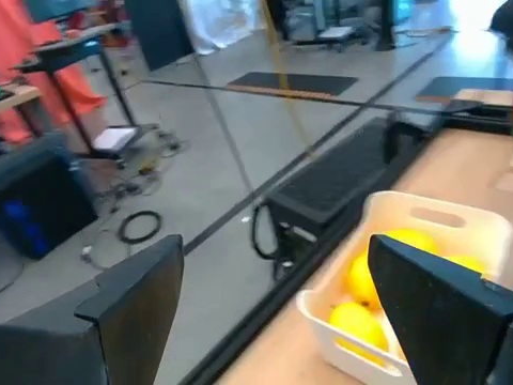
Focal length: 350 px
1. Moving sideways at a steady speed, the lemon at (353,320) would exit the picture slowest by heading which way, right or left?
left
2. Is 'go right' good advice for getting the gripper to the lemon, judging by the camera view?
yes
